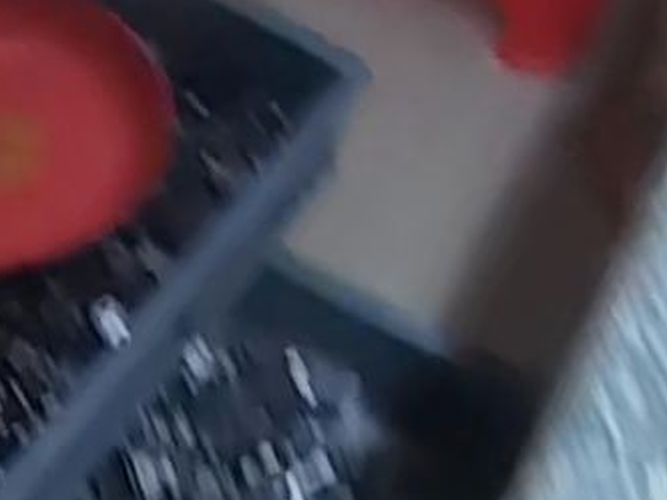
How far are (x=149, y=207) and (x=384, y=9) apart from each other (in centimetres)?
60.6

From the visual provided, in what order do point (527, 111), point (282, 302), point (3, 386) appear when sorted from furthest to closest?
1. point (527, 111)
2. point (282, 302)
3. point (3, 386)

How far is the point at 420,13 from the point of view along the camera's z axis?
1.437 meters

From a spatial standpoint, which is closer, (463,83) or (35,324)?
(35,324)

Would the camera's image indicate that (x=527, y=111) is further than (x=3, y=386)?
Yes

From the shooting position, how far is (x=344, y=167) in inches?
57.70

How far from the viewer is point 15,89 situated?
967 mm

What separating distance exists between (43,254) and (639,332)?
594mm

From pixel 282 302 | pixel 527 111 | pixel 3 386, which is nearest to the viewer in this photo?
pixel 3 386

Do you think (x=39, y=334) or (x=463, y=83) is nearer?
(x=39, y=334)

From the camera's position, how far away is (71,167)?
934 mm

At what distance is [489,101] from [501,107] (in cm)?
1.5

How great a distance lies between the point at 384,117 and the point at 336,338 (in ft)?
1.497

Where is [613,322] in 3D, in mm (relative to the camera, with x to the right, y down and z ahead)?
(84, 22, 402)

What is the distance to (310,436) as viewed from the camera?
1002mm

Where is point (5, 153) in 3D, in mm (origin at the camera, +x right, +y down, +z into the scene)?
(-247, -72, 943)

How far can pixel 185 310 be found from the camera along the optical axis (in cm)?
84.2

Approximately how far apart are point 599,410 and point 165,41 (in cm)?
70.5

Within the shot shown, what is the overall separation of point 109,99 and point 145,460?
272mm

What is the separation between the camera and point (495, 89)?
1415 millimetres

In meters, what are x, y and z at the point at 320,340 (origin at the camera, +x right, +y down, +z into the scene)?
(-0.012, 0.074, 1.054)

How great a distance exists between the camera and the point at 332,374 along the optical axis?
105.1cm

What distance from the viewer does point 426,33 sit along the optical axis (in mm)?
1435
